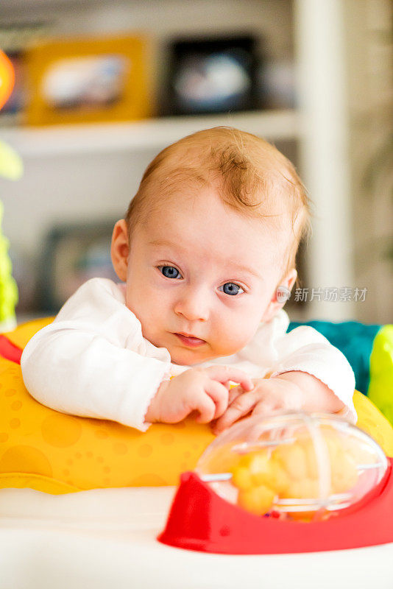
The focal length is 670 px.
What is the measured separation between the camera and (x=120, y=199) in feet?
8.81

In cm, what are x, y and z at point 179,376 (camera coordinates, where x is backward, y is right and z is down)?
(-57, -1, 7)

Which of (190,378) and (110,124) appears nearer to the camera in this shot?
(190,378)

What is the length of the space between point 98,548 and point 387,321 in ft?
6.82

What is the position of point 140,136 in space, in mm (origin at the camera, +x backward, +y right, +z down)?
(-2361, -198, -554)

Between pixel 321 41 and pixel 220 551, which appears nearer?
pixel 220 551

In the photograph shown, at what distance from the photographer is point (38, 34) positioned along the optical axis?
255 cm

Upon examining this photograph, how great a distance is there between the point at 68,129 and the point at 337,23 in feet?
3.27

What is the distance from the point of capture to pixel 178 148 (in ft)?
2.43

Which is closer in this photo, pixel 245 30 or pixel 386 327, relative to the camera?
pixel 386 327

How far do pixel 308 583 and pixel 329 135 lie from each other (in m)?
2.02

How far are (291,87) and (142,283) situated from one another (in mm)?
1820

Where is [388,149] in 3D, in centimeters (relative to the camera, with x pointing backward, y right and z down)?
(-227, 65, -49)

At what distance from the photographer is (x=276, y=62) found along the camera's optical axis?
2.43 meters

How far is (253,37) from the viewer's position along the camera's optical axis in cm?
241

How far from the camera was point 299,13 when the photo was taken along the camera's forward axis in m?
2.19

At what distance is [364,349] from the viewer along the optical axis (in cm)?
94

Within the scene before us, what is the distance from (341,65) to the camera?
2275 mm

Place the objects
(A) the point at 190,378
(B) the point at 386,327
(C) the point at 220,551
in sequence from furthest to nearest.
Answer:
(B) the point at 386,327
(A) the point at 190,378
(C) the point at 220,551

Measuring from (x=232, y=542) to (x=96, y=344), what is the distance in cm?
23

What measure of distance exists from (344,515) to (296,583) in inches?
2.8

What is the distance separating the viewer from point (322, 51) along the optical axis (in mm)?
2213

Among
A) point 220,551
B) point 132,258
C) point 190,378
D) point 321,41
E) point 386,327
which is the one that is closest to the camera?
point 220,551
